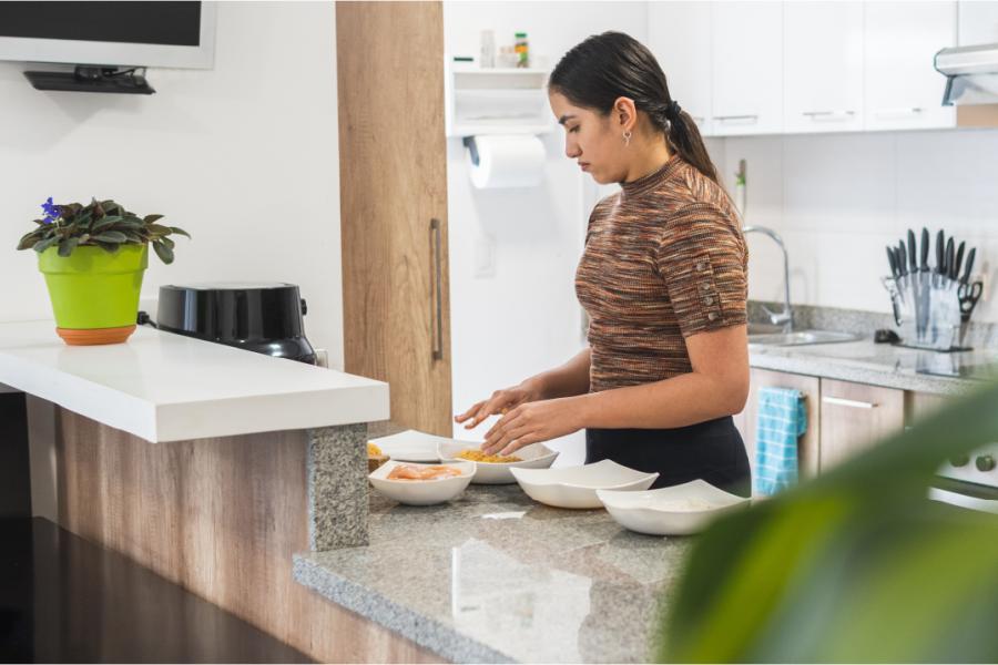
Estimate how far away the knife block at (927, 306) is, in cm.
379.9
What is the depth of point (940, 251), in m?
3.781
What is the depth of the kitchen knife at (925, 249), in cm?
379.7
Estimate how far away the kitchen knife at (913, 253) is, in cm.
384.2
